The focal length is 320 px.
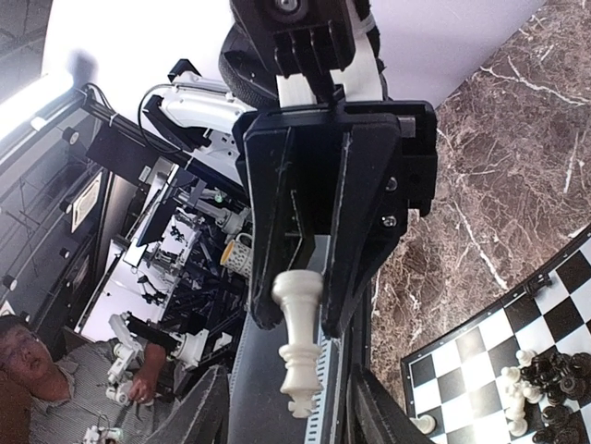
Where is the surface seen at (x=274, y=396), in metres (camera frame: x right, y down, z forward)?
(-0.023, 0.334, 0.549)

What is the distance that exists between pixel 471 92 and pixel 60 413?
1.378 metres

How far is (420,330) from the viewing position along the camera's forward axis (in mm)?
356

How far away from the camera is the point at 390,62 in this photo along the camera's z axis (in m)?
0.568

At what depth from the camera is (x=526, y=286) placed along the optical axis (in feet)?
0.758

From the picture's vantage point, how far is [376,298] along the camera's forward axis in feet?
1.529

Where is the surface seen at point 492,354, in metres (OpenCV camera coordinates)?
(0.195, 0.125, 0.239)

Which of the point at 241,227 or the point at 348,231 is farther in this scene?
the point at 241,227

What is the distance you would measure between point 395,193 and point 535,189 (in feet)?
0.936

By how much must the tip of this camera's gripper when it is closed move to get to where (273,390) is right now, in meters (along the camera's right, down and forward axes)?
(-0.026, 0.277, 0.468)

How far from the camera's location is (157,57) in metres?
0.612

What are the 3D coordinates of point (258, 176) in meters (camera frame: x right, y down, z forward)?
(-0.011, -0.018, 0.119)

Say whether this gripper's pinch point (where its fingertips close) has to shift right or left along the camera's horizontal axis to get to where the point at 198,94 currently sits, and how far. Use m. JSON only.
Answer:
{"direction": "left", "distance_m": 0.102}

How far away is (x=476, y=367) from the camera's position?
24.6 cm

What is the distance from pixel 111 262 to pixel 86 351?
276.1 cm

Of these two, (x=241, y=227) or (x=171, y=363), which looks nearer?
(x=171, y=363)

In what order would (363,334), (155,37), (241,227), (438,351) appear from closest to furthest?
(438,351) < (363,334) < (155,37) < (241,227)

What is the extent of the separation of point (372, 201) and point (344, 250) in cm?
2.0

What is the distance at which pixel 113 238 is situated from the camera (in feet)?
12.411

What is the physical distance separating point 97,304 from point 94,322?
0.671ft

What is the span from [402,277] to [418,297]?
5.2cm

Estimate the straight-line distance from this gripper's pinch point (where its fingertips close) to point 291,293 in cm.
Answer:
3.0

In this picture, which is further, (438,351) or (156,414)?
(156,414)

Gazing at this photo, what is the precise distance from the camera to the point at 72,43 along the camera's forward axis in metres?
0.590

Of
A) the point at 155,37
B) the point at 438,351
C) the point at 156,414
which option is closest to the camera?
the point at 438,351

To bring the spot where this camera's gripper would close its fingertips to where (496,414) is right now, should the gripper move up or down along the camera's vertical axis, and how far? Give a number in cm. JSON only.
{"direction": "down", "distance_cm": 11.6}

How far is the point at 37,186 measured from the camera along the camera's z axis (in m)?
2.993
